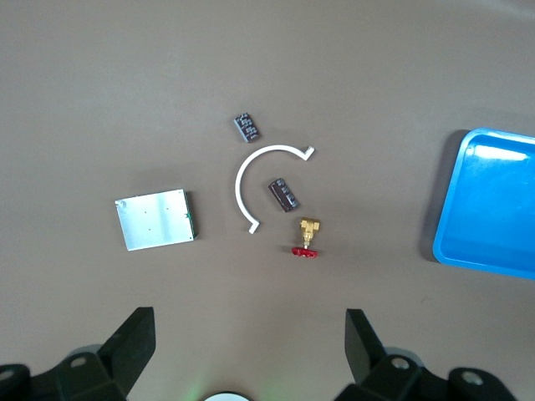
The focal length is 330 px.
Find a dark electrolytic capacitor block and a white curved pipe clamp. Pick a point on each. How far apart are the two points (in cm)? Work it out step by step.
Dark electrolytic capacitor block: at (277, 187), depth ≈ 60.5 cm
White curved pipe clamp: at (285, 148), depth ≈ 60.1 cm
Gap across the image ≈ 7.4 cm
Depth gap = 60.5 − 60.1 = 0.4 cm
Distance = √(gap across the image² + depth gap²) = √(7.4² + 0.4²) = 7.4 cm
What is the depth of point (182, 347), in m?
0.688
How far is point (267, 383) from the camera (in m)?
0.704
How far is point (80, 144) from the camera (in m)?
0.614
